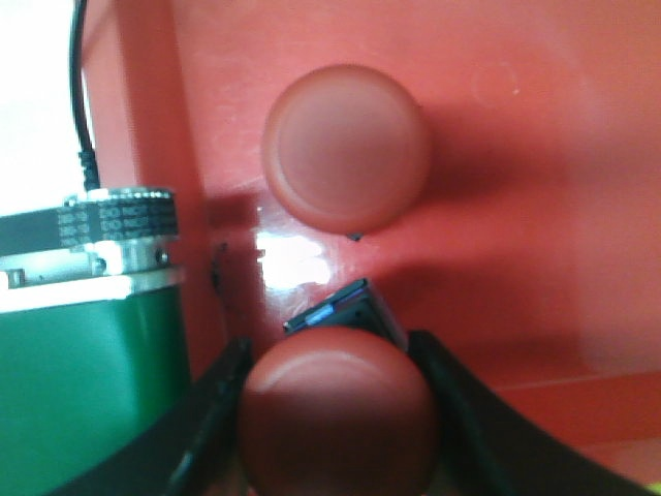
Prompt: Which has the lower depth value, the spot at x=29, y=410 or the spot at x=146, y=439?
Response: the spot at x=146, y=439

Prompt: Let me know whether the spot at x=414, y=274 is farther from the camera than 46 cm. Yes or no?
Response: no

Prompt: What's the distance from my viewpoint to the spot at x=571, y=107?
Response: 18.7 cm

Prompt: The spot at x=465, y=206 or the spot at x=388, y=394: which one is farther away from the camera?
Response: the spot at x=465, y=206

